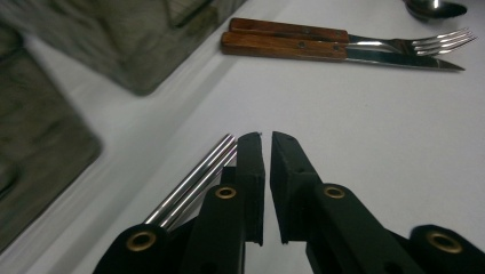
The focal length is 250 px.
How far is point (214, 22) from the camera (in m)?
0.192
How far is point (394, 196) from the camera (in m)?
0.152
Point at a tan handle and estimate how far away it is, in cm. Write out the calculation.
Location: (241, 25)
Edge pixels: (230, 24), (347, 37)
Span in pixels = sqrt((347 - 230)^2 + (37 - 24)^2) = 118 px
Physical span: about 9.5 cm
Distance = focal length * physical span / span in pixels = 250 * 9.5 / 118 = 20.1 cm
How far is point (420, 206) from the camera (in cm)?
15.1
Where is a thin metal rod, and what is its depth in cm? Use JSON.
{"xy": [227, 143], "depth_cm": 15.6}
